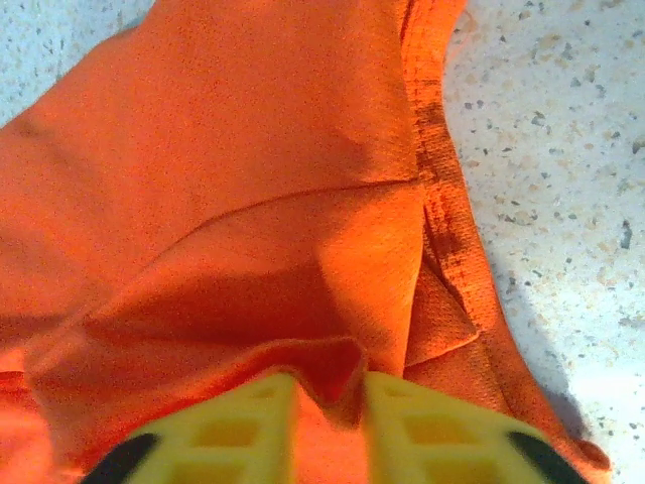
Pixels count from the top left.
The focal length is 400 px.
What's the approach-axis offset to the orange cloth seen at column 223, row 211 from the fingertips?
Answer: 2.2 in
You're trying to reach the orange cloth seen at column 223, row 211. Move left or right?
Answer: left
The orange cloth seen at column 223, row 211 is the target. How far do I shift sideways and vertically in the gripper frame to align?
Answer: 1.4 in to the left, 1.0 in up
